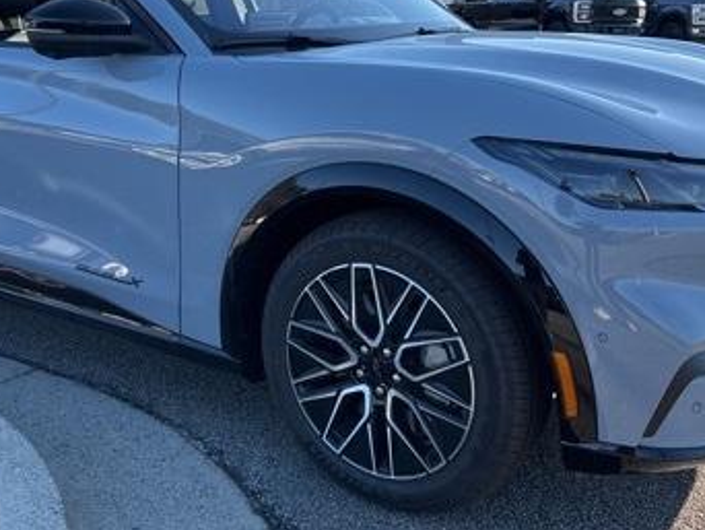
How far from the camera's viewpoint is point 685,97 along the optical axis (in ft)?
8.48

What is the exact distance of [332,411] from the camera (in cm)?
286

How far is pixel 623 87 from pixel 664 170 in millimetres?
377

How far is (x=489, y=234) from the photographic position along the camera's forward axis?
239 cm

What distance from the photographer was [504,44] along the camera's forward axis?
3.05 metres

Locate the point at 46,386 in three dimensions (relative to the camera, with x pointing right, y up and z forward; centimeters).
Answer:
(-118, -47, 366)

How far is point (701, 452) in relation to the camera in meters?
2.36

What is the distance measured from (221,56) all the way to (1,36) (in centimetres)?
120

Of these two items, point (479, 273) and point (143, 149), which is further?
point (143, 149)

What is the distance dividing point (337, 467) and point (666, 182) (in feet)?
4.15

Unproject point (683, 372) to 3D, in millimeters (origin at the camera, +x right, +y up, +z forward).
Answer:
(767, -248, 2286)

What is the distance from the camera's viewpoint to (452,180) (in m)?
2.43

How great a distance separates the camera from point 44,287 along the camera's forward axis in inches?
132

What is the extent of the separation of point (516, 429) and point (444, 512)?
413 millimetres

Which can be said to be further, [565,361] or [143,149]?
[143,149]

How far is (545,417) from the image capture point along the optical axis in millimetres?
2569

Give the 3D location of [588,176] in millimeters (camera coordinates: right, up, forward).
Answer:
(558, 211, 2304)

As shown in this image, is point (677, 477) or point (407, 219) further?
point (677, 477)

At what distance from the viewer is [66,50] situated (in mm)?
2908

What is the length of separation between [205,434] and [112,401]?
45 cm

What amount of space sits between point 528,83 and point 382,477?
1191mm
